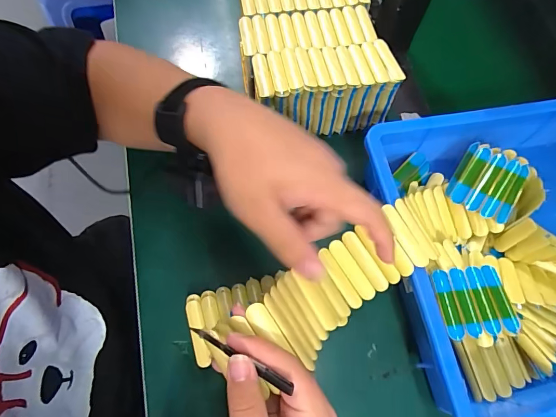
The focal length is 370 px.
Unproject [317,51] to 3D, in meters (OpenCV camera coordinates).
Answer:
(0.044, -0.176, 0.421)

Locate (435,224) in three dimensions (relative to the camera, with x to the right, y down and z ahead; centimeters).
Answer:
(17.0, 1.8, 40.5)

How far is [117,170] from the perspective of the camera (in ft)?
2.240

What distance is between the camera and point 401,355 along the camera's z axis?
379 mm

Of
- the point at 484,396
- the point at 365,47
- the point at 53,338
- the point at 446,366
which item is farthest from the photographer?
the point at 365,47

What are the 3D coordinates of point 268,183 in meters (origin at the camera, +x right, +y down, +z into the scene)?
(-0.006, -0.016, 0.244)

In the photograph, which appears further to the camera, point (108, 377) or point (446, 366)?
point (108, 377)

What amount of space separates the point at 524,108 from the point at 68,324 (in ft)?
1.782

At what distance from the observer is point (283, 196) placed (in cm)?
24.6

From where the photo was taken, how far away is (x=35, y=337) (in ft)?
1.165

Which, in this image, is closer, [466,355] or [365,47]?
[466,355]

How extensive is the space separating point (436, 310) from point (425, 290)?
0.73 inches

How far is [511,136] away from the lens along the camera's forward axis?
1.425 feet

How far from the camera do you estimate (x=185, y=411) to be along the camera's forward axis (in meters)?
0.351

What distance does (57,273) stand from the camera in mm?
395

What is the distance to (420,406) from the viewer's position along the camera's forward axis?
364 millimetres

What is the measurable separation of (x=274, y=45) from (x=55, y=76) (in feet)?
0.729

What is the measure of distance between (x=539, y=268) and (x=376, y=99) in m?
0.249

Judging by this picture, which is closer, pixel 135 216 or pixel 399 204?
pixel 399 204

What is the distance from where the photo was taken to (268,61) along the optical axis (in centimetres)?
41.2

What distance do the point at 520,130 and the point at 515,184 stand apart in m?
0.089

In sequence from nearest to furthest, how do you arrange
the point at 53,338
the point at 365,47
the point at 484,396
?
the point at 484,396, the point at 53,338, the point at 365,47

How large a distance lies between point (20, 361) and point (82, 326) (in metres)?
0.085
